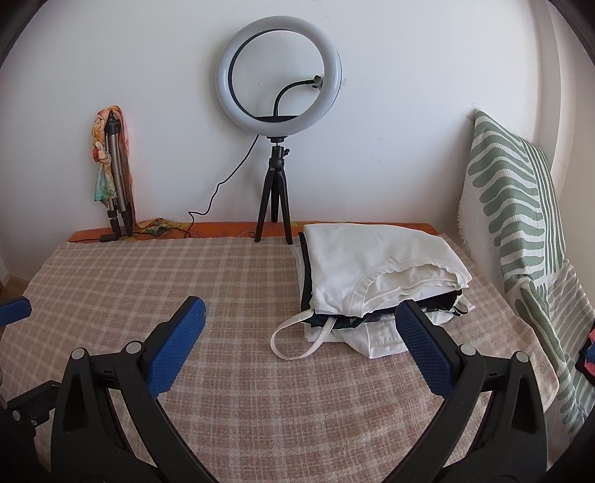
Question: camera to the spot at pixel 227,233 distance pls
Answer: 0.521 m.

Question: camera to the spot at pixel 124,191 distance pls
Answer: 0.432 m.

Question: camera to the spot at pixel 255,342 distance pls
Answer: 0.285 m.

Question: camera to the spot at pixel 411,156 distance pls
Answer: 0.534 m.

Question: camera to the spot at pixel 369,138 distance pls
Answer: 0.500 m.

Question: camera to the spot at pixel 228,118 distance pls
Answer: 0.436 m.

